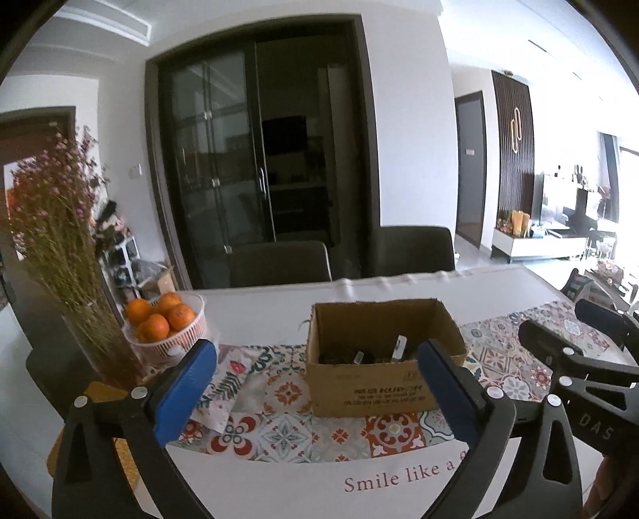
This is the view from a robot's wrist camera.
| foreground pick, the folded leaf-print cloth located at (227, 383) vs the open cardboard box located at (371, 383) | The open cardboard box. |
| foreground pick, the point at (259, 345) vs the point at (253, 177) | The point at (259, 345). |
| foreground pick, the point at (361, 159) vs the point at (276, 247) | The point at (276, 247). |
| foreground pick, the point at (443, 171) vs the point at (208, 365) | The point at (208, 365). |
| the point at (369, 114) z-depth | 1.25 metres. |
| 3D distance between the open cardboard box located at (371, 383) and the folded leaf-print cloth located at (227, 383) | 0.26 metres. |
